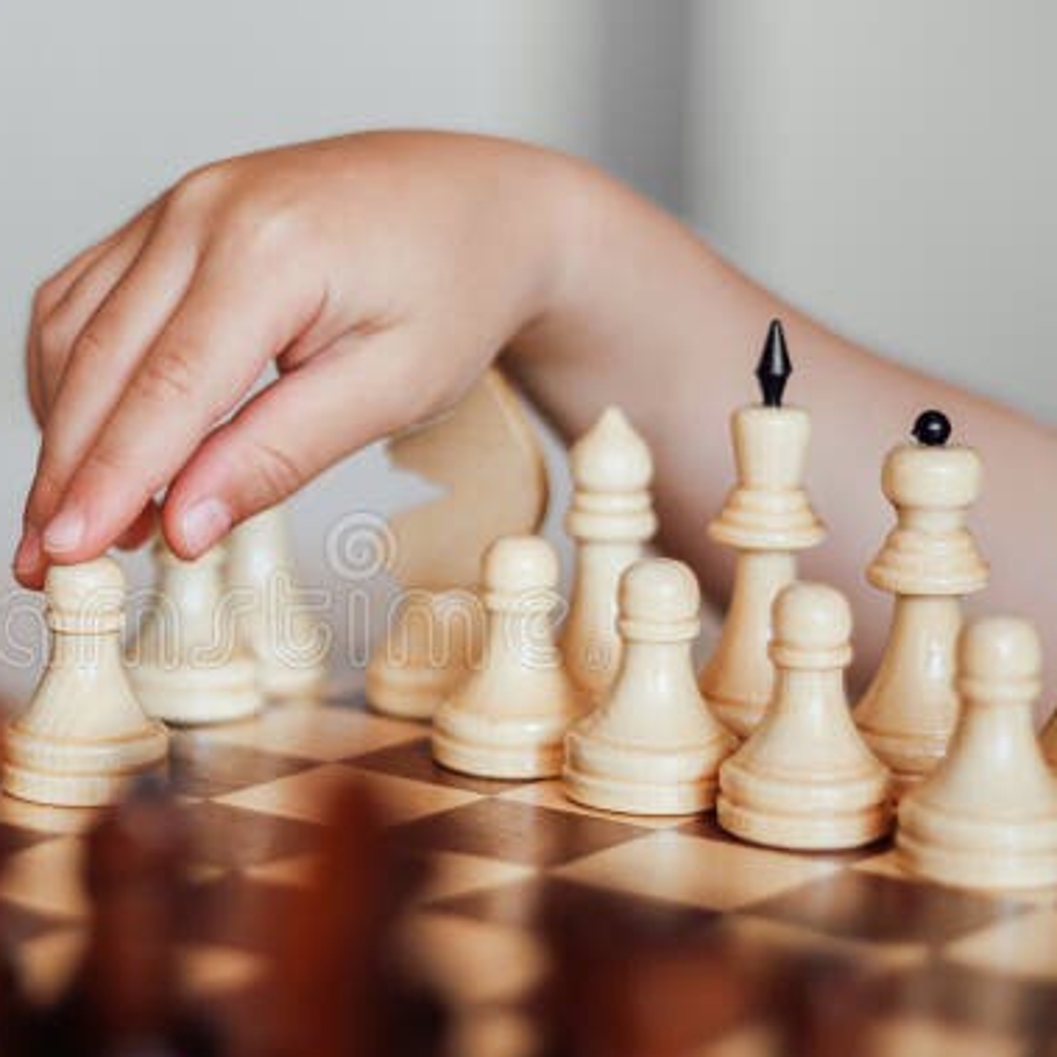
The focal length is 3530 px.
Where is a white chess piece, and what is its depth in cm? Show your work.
Location: (921, 601)
Endpoints: (905, 793), (941, 414)
Span in the image = sqrt((941 - 905)^2 + (793 - 414)^2) = 381 px
Physical span ≈ 6.8 cm
Depth = focal length * physical span / span in the image = 3530 * 6.8 / 381 = 63.0 cm
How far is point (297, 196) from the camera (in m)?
0.673
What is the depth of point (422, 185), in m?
0.704
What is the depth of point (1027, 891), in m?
0.579
